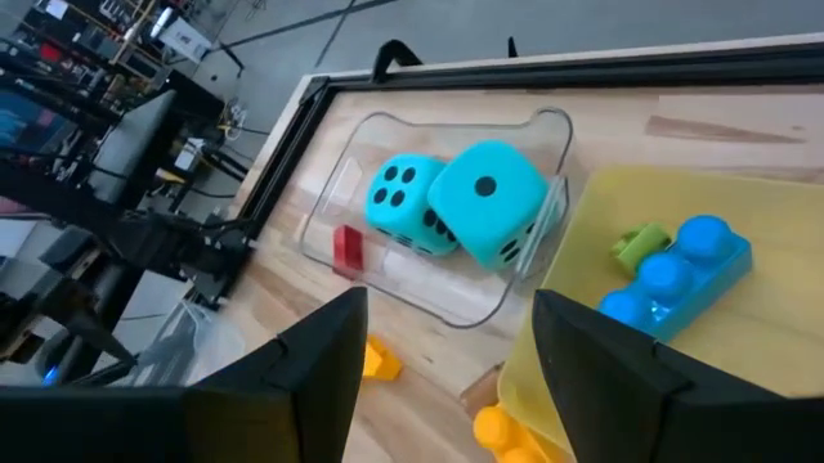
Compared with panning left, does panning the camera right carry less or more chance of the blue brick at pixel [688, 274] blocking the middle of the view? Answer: More
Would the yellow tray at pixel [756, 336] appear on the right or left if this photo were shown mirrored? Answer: Left
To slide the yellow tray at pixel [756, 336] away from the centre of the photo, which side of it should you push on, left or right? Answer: Left
